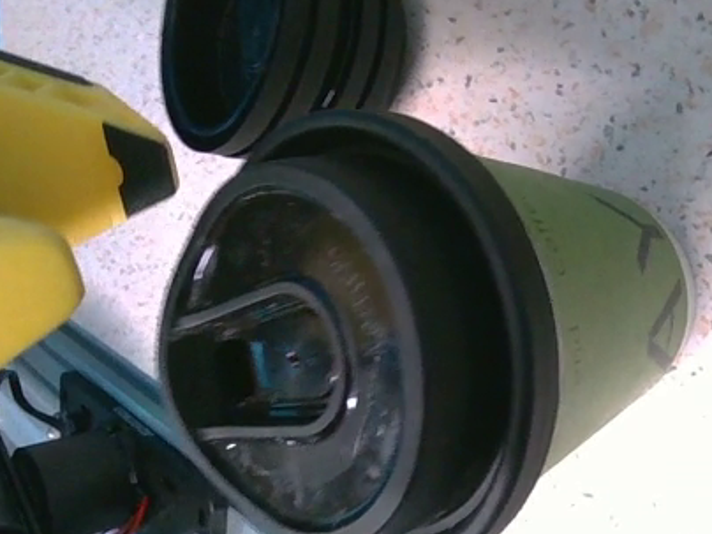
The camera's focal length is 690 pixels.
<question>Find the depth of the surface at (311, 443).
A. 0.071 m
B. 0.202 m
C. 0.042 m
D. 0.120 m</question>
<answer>D</answer>
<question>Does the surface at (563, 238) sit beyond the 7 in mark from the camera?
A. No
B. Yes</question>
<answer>A</answer>
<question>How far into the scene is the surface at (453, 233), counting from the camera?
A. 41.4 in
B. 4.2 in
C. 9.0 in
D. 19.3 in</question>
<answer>B</answer>
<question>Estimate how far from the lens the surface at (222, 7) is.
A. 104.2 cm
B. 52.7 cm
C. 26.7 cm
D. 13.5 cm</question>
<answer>C</answer>
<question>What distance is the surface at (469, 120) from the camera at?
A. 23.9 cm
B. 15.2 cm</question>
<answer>A</answer>
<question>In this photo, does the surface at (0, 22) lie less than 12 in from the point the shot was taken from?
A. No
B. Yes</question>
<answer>A</answer>
